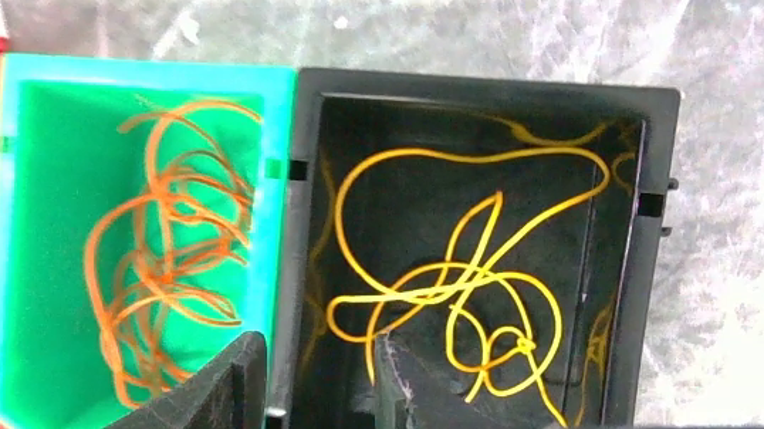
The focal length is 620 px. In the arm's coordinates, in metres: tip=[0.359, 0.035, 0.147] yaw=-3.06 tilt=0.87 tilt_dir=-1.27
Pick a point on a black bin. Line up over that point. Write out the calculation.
Black bin: pixel (368, 112)
Spot straight below the gripper: (406, 304)
Offset right in the picture: about -0.004 m
Offset up in the picture: about 0.073 m
Picture right, in the arm's axes = (cos(yaw), sin(yaw)) = (cos(-3.06), sin(-3.06)) = (-0.997, -0.082)
Picture up, in the arm's axes = (-sin(yaw), cos(yaw)) = (0.082, -0.997)
Move = offset right * picture right + offset up * picture up = -0.004 * (-0.997, -0.082) + 0.073 * (0.082, -0.997) = (0.010, -0.072) m
Goal = tip + move = (0.359, 0.035) + (0.010, -0.072) = (0.369, -0.037) m
Distance to move = sqrt(0.010^2 + (-0.072)^2) = 0.073 m
Lined up already (within 0.02 m)? 0.073 >= 0.02, so no
